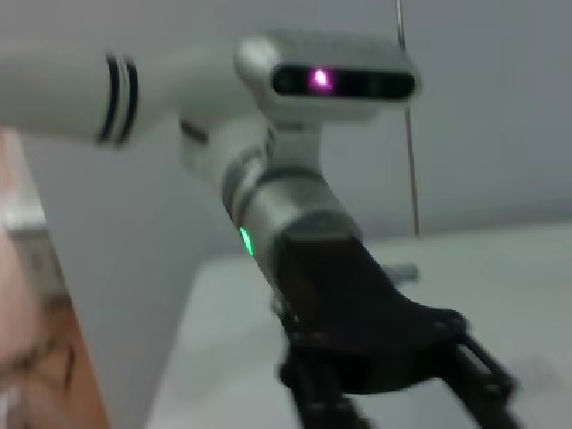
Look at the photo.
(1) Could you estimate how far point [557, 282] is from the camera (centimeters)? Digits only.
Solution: 72.9
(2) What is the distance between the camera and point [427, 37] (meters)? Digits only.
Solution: 0.791
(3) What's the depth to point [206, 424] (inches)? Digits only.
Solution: 24.0
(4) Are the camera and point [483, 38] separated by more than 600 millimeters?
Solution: Yep
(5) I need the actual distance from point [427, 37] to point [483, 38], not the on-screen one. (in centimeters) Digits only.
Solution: 5.2
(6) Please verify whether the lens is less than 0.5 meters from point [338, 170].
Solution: Nope
